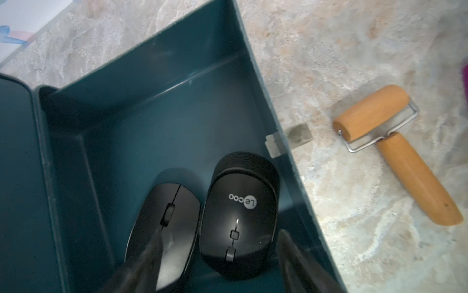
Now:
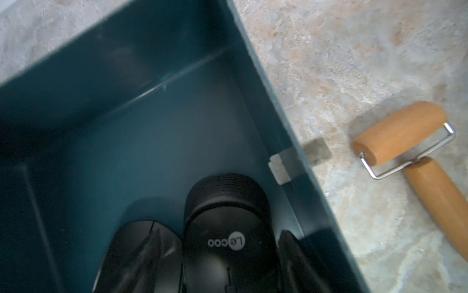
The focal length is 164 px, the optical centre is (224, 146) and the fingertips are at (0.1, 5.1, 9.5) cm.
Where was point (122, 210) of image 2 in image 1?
[154, 175]
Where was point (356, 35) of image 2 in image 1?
[337, 32]
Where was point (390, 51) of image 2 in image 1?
[366, 44]
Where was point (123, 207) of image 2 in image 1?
[155, 173]
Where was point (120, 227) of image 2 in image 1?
[153, 187]
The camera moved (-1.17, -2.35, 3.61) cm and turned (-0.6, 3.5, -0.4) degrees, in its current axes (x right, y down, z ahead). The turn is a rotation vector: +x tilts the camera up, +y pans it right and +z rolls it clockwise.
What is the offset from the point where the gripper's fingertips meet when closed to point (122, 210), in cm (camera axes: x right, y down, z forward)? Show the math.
Match in image 1: (154, 175)
Lens distortion: small
Corrected for the turn = (154, 175) rotated by (0.6, -3.5, 0.4) degrees = (142, 174)
Disparity in y = 174 - 210 = -36 px
Pixels from centre = 174 - 146 = 28 px
Depth = (focal length * move down - pixels from centre * move ahead) / disparity = (164 * (-2.35) - 28 * 3.61) / (-36) = (-385.4 - 101.08) / (-36) = -486.48 / (-36) = 13.5 cm
Right of the camera: about -8.4 cm
Down from the camera: about 4.9 cm
Offset = (right, down, depth) - fingertips = (-8.4, 4.9, 13.5) - (0.1, 5.1, 9.5) = (-8.5, -0.2, 4.0) cm
Between the fingers? no
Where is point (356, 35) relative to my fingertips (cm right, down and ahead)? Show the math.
Match in image 1: (337, 32)
Lens distortion: small
Corrected for the turn = (337, 32) rotated by (0.6, -3.5, 0.4) degrees = (324, 35)
Disparity in x = 324 - 356 = -32 px
Pixels from centre = 324 - 224 = 100 px
Depth = (focal length * move right - pixels from centre * move ahead) / disparity = (164 * (-1.17) - 100 * 3.61) / (-32) = (-191.88 - 361) / (-32) = -552.88 / (-32) = 17.3 cm
Right of the camera: about 14.0 cm
Down from the camera: about -10.9 cm
Offset = (right, down, depth) - fingertips = (14.0, -10.9, 17.3) - (0.1, 5.1, 9.5) = (13.9, -16.0, 7.8) cm
Between the fingers? no
